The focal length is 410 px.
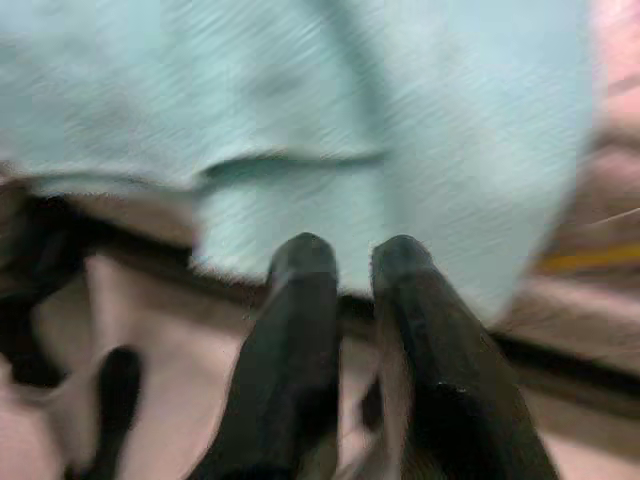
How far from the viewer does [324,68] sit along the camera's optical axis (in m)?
0.133

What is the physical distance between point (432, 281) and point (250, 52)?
4.10 inches

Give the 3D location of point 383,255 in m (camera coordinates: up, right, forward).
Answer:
(-0.005, 0.014, 0.092)

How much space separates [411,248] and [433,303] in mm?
24

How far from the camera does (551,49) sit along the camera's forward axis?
0.135 metres

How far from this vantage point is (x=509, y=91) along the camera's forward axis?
0.424 ft

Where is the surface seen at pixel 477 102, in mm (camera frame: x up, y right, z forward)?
(42, 49, 128)

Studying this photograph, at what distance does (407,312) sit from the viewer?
6.8 centimetres

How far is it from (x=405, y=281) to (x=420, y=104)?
0.074 m

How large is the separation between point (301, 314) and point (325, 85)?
90 millimetres

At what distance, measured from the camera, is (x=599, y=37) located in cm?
13.7

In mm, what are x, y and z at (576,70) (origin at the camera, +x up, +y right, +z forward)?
(54, 83, 132)

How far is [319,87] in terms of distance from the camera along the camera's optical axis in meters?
0.132

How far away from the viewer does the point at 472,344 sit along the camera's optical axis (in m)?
0.063

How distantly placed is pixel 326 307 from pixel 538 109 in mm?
105

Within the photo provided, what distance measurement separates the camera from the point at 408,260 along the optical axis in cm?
8.5

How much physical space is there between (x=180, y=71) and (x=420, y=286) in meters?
0.122

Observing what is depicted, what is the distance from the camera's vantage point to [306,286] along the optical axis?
0.075m
